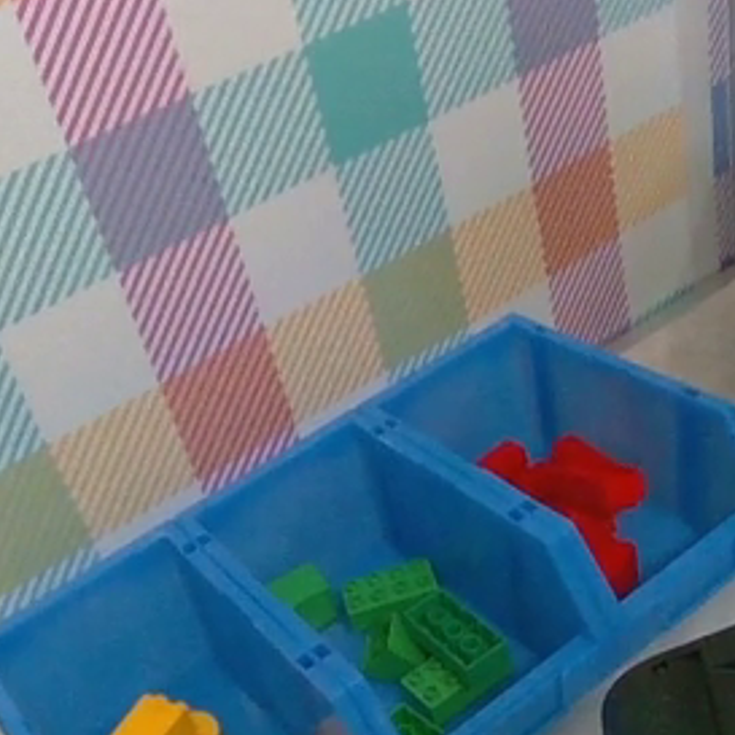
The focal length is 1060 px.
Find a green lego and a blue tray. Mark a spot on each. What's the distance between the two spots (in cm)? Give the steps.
Green lego: at (386, 593), depth ≈ 71.3 cm
Blue tray: at (179, 615), depth ≈ 69.9 cm
Gap in the image plane ≈ 13.8 cm
Depth gap = 71.3 − 69.9 = 1.4 cm
Distance = √(gap in the image plane² + depth gap²) = √(13.8² + 1.4²) = 13.9 cm
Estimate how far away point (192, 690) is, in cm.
71.1
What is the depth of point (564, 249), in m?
0.905
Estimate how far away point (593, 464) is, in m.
0.759
